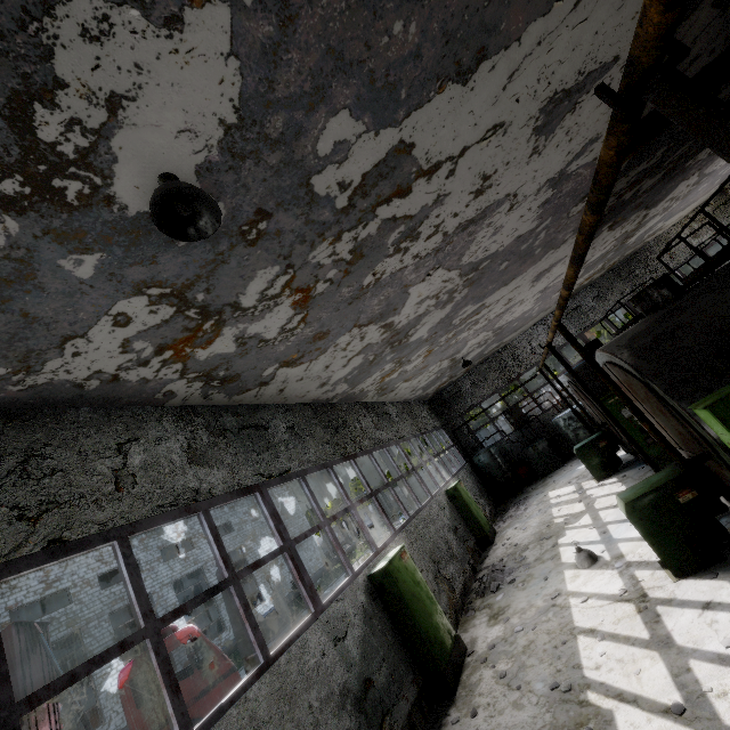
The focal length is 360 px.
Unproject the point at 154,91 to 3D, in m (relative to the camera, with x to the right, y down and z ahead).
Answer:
(-1.55, -2.01, 2.69)

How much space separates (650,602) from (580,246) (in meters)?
6.31

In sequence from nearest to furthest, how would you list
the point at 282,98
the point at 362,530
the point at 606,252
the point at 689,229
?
the point at 282,98
the point at 362,530
the point at 606,252
the point at 689,229

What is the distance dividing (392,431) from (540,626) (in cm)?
805

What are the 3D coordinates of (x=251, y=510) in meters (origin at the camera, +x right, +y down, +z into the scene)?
(-11.74, 15.04, 37.75)

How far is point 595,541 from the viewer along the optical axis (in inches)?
357

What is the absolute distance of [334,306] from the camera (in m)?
6.74

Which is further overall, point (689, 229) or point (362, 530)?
point (689, 229)

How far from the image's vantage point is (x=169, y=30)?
96.7 inches

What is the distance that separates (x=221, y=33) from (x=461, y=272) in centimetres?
689

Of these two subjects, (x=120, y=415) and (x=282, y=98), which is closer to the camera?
(x=282, y=98)

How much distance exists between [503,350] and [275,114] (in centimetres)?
2028

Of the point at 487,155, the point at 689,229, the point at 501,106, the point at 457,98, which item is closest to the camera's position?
the point at 457,98

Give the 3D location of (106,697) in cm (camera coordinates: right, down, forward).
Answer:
(-1483, 1909, 2095)

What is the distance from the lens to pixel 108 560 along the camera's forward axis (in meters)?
25.2

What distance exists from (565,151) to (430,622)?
31.5ft

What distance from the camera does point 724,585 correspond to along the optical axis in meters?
5.35

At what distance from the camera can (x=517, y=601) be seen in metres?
8.66

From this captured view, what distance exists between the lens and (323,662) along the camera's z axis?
5.66 meters

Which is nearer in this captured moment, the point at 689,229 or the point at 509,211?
the point at 509,211

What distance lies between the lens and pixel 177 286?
4.33 metres

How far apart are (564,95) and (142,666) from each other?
14316mm

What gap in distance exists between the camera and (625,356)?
6.05 m
